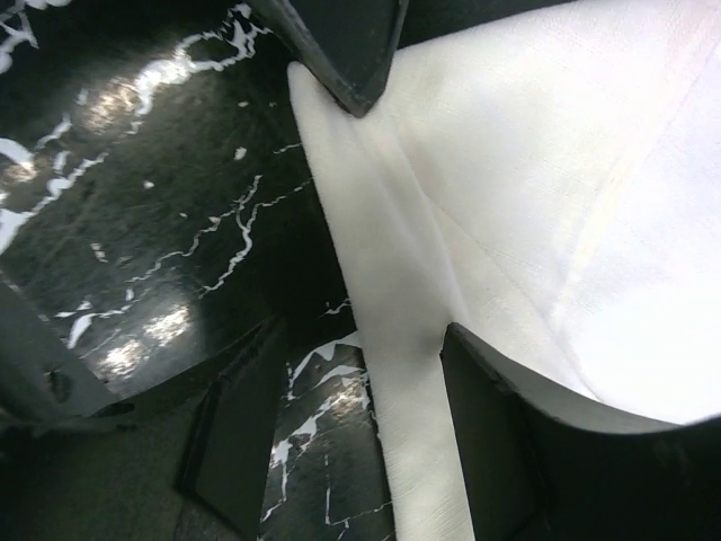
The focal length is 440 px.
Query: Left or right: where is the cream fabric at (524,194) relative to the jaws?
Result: It's right for the cream fabric at (524,194).
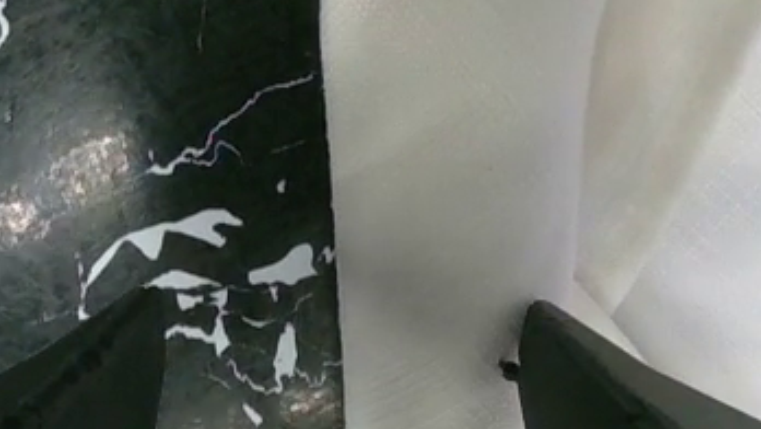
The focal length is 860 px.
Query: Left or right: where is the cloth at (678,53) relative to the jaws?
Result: It's right for the cloth at (678,53).
